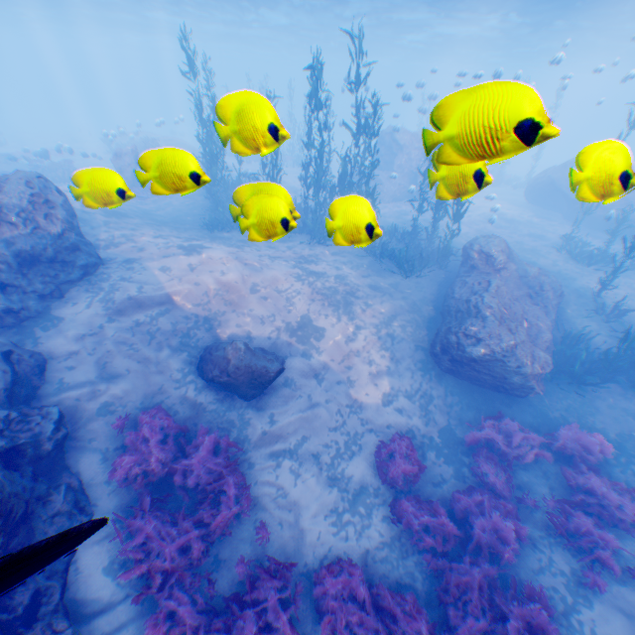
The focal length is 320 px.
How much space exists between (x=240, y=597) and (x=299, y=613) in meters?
1.15

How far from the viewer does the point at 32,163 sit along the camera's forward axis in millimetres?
23031

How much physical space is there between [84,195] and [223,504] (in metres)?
6.38

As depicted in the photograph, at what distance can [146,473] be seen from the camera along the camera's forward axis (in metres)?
7.34

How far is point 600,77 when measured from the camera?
193 ft

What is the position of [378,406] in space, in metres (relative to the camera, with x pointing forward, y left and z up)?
(9.54, -1.83, -2.67)

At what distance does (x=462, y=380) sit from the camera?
10.5 meters

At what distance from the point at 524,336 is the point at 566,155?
7718 centimetres

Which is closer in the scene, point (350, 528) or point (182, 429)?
point (350, 528)

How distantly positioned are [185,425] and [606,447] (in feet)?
35.9

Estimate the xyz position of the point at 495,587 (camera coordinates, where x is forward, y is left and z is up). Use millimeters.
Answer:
(6316, -3543, -5379)

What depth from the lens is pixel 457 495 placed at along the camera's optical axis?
26.2 feet

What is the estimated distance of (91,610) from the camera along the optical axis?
5609 millimetres

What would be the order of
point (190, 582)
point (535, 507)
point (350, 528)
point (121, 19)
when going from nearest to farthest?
point (190, 582), point (350, 528), point (535, 507), point (121, 19)

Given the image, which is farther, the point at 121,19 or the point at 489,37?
the point at 121,19

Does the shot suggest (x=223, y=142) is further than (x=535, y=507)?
No

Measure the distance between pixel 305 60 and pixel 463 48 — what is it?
118 ft

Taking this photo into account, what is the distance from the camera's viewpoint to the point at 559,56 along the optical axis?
16594 mm

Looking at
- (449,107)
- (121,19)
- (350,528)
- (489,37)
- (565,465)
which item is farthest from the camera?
(121,19)

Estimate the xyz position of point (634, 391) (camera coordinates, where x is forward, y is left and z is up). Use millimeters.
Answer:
(10148, -10133, -2363)

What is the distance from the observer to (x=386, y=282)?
13.0m

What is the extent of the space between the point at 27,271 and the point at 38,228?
1250 millimetres

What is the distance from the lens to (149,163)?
2.31m
